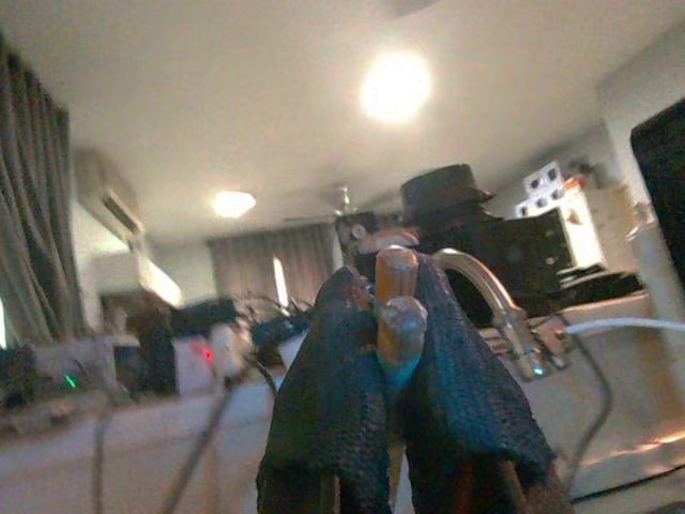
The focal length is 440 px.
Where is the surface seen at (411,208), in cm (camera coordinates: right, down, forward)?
(12.5, -10.0, 82.1)

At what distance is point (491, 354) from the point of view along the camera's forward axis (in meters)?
0.067

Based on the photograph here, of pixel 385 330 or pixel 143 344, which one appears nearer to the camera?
pixel 385 330

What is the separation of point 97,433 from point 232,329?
16.8 centimetres

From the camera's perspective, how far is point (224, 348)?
49.2 centimetres

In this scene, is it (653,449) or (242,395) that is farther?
(653,449)

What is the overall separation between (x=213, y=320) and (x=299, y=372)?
487mm

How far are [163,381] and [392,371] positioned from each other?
516 millimetres

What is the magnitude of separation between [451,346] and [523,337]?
248 mm

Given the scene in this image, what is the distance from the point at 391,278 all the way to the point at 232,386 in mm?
439

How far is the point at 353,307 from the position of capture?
7.5cm

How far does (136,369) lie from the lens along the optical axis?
0.518 metres

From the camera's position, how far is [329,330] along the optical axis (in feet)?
0.231

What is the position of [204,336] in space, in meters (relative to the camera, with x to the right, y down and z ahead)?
(-0.170, 0.091, 0.524)

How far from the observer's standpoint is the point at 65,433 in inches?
16.75

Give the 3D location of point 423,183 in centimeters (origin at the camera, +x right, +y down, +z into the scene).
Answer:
(14.8, -14.8, 82.5)

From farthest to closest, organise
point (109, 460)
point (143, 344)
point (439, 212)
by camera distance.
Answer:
point (439, 212), point (143, 344), point (109, 460)

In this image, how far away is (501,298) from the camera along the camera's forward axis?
313 mm

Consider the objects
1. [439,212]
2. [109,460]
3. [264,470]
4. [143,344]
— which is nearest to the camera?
[264,470]

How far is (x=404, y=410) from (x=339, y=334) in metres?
0.016

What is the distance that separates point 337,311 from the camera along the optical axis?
75 millimetres

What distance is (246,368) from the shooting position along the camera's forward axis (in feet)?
1.611

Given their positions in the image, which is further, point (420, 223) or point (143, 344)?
point (420, 223)
